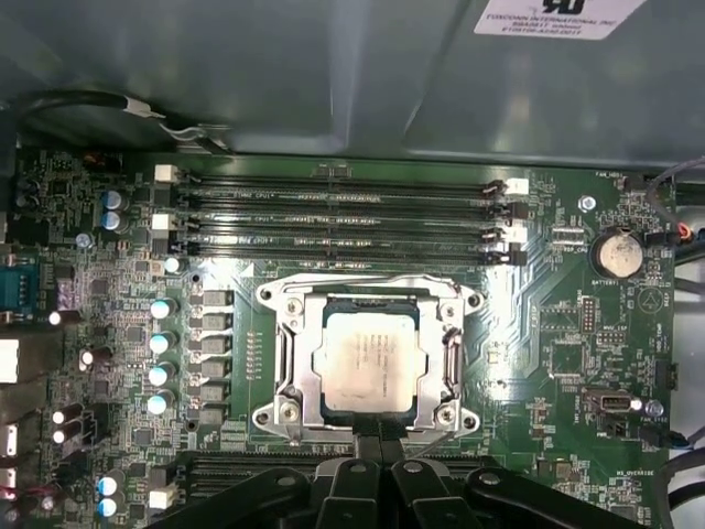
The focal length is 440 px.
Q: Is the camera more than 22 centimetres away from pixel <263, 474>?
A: nope
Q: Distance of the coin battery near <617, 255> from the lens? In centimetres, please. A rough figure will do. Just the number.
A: 20
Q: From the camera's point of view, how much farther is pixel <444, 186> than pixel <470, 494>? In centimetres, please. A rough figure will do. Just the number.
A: 9
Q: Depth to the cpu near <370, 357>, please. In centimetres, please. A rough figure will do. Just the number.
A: 19
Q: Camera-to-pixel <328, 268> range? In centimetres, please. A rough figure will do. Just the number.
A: 20
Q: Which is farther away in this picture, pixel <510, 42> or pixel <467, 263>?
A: pixel <467, 263>
